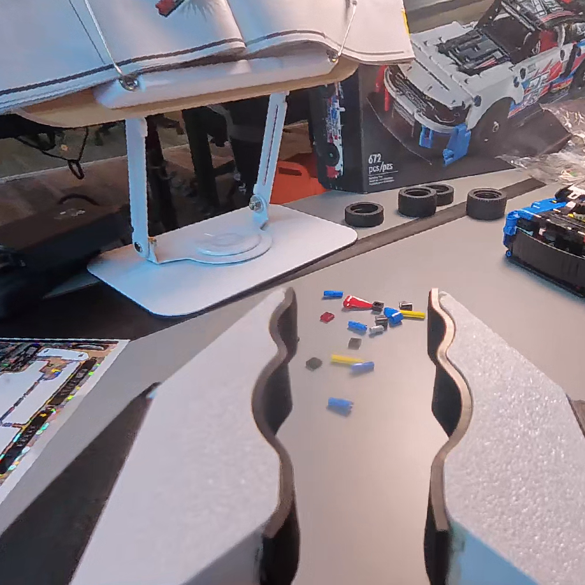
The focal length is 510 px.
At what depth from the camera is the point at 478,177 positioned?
0.68 m

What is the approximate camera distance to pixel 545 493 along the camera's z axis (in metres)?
0.07

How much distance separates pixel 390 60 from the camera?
0.54 metres

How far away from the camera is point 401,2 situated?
55.3cm

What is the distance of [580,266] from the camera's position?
1.241ft

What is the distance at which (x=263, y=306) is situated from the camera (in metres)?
0.13

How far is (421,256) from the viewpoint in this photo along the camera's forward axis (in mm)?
481

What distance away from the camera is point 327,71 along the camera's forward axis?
0.47 meters

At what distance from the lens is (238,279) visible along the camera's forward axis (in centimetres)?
46.2
